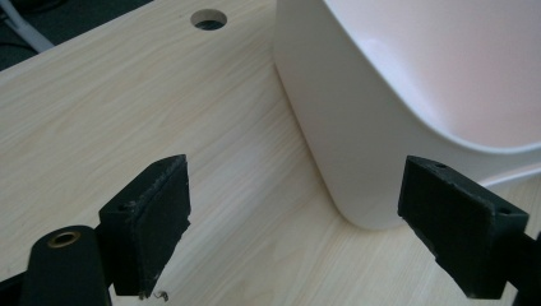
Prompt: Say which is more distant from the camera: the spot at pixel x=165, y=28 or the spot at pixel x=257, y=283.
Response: Of the spot at pixel x=165, y=28 and the spot at pixel x=257, y=283, the camera is farther from the spot at pixel x=165, y=28.

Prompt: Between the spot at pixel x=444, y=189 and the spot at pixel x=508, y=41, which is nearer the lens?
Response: When the spot at pixel x=508, y=41 and the spot at pixel x=444, y=189 are compared by distance to the camera, the closer is the spot at pixel x=444, y=189.

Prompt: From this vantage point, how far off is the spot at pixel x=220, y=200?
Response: The scene depth at the spot at pixel x=220, y=200 is 24.8 centimeters.

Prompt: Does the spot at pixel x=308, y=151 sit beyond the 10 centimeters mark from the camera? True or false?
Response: True

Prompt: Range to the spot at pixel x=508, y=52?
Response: In this image, the depth of the spot at pixel x=508, y=52 is roughly 25.1 centimeters.

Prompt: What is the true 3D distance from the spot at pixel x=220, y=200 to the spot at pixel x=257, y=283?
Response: As the crow flies, the spot at pixel x=220, y=200 to the spot at pixel x=257, y=283 is 7.6 centimeters.

